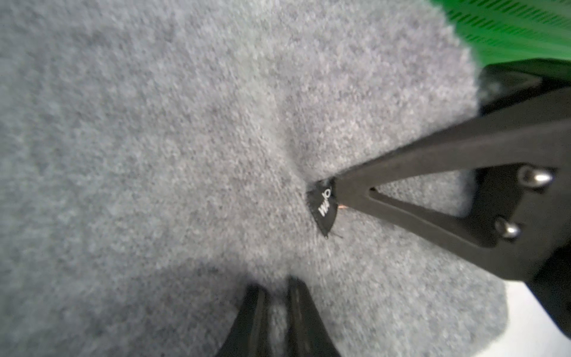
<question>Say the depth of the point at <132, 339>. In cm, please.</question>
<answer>Around 8.1 cm.</answer>
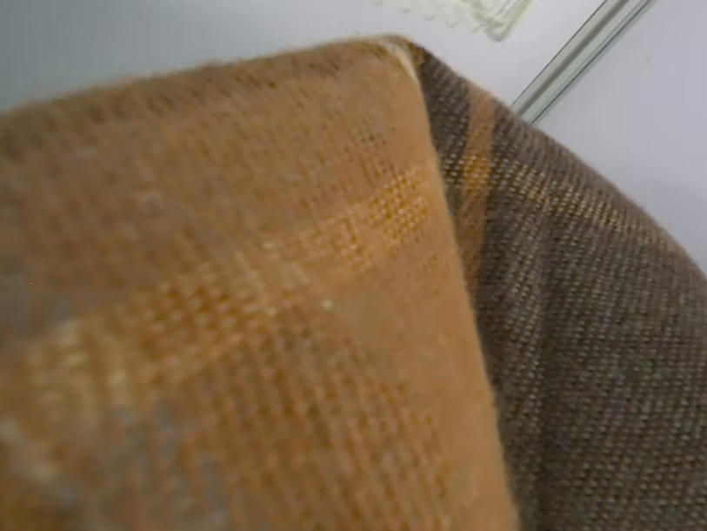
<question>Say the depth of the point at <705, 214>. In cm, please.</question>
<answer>Around 56.2 cm.</answer>
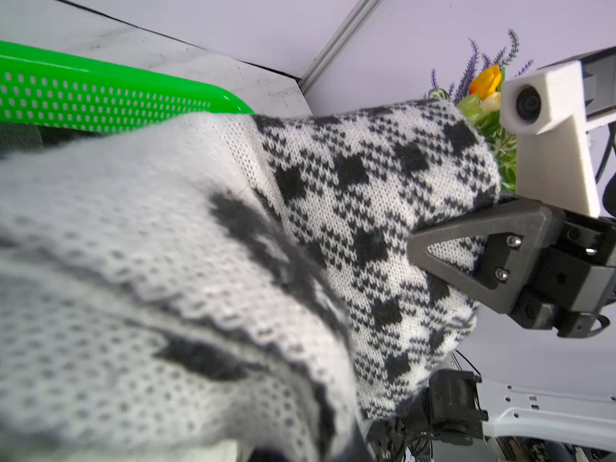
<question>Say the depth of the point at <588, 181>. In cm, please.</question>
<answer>Around 15.5 cm.</answer>
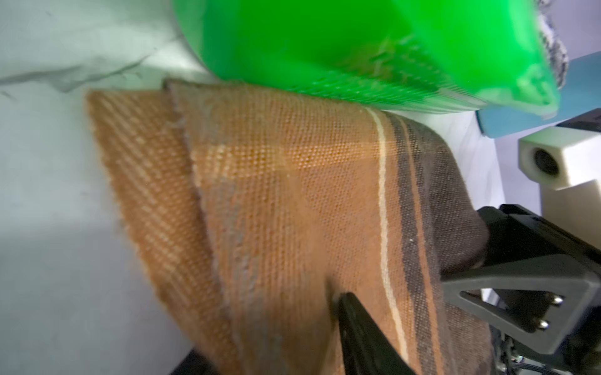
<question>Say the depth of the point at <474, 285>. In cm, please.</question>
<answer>Around 15.4 cm.</answer>
